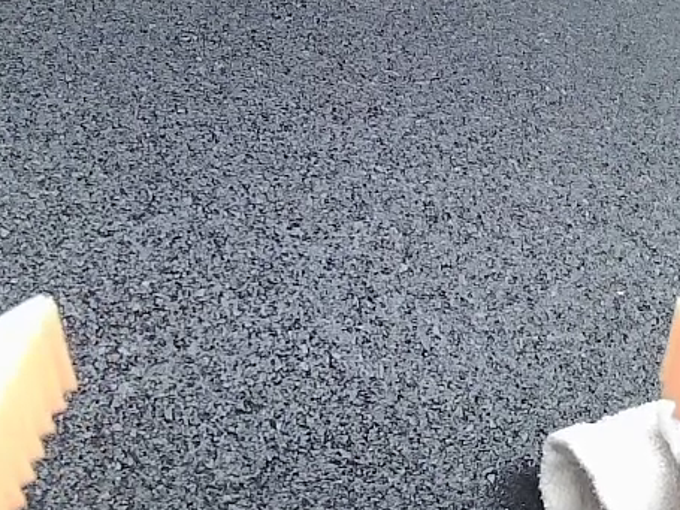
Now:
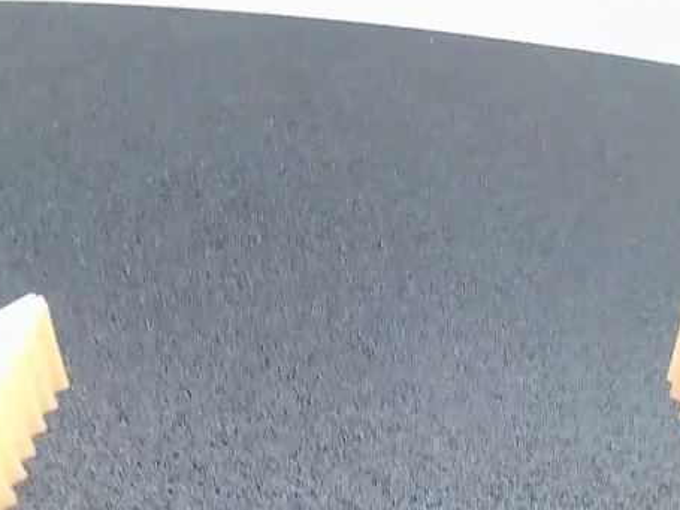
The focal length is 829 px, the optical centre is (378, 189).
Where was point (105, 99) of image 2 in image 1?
out of view
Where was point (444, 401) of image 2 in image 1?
[541, 4]
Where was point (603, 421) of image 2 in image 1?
out of view
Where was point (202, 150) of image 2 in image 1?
out of view
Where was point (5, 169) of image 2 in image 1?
out of view
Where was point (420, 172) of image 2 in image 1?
out of view
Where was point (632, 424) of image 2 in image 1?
out of view
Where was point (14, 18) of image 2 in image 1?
out of view
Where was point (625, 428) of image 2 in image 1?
out of view
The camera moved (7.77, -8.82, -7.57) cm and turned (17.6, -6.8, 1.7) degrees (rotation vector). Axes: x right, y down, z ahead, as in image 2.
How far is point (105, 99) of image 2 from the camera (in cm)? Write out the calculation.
In image 1: out of view, so can't triangulate
Depth: about 56.7 cm
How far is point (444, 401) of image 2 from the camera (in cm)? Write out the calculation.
In image 1: (541, 4)
Lens distortion: too large to triangulate
Depth: about 42.4 cm
